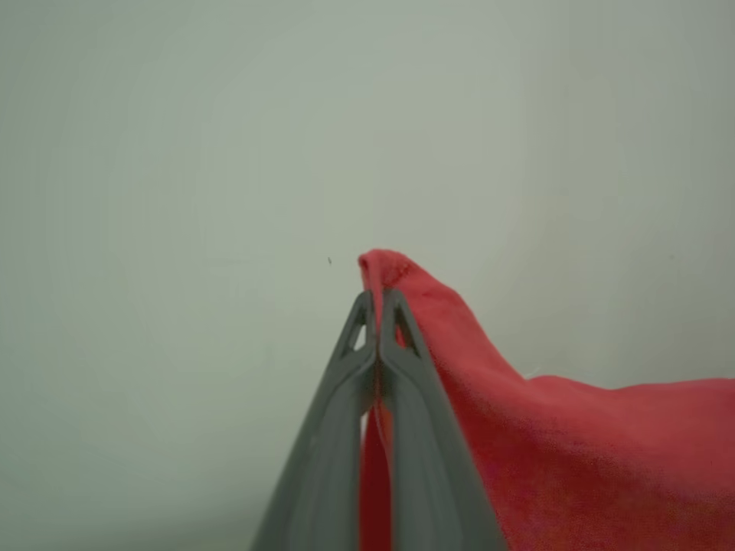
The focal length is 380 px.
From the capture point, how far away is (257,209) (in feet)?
1.381

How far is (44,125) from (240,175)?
0.621 ft

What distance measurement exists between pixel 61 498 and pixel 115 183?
38.2 cm

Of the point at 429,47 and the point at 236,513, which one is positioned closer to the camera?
the point at 429,47

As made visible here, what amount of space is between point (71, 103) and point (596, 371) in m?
0.781

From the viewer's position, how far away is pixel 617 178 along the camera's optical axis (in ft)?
1.755

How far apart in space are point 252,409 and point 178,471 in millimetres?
119

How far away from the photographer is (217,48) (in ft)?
1.233

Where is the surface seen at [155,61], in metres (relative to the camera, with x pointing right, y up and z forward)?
(-0.213, 0.216, 0.364)

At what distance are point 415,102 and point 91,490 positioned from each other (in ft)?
1.994

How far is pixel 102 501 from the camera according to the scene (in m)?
0.451

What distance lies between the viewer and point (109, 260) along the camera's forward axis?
0.396 metres

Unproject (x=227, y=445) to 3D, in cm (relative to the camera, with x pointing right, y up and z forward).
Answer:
(-17.6, -21.4, 47.5)

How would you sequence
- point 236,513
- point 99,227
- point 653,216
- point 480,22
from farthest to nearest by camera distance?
point 653,216
point 236,513
point 480,22
point 99,227

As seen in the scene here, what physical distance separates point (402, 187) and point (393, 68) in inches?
5.35

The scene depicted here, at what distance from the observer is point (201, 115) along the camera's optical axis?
386 mm

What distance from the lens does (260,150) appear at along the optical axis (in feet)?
1.339

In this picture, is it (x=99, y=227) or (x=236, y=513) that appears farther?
(x=236, y=513)

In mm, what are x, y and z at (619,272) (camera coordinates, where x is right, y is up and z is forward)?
(390, 5, 572)

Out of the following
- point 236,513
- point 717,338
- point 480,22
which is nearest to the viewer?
point 480,22

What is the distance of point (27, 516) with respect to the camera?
432 millimetres

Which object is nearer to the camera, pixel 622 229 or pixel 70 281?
pixel 70 281

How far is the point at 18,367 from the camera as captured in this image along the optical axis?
396 millimetres
